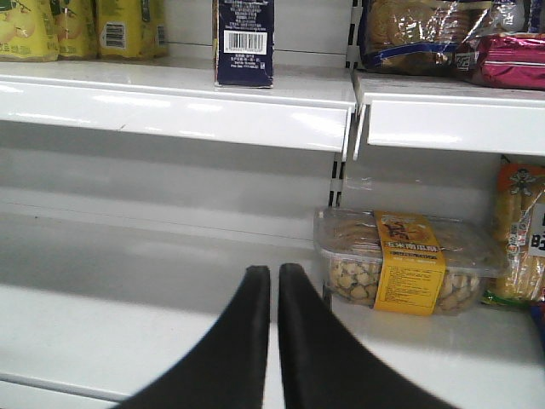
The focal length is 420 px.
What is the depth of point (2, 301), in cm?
55.1
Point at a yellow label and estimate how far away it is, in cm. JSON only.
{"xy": [413, 263], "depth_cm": 51.0}
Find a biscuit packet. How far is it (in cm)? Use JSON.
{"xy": [411, 37], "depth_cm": 47.8}
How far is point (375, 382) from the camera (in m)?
0.07
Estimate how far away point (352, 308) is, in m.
0.56
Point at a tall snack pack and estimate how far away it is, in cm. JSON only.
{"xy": [125, 30], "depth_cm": 50.5}
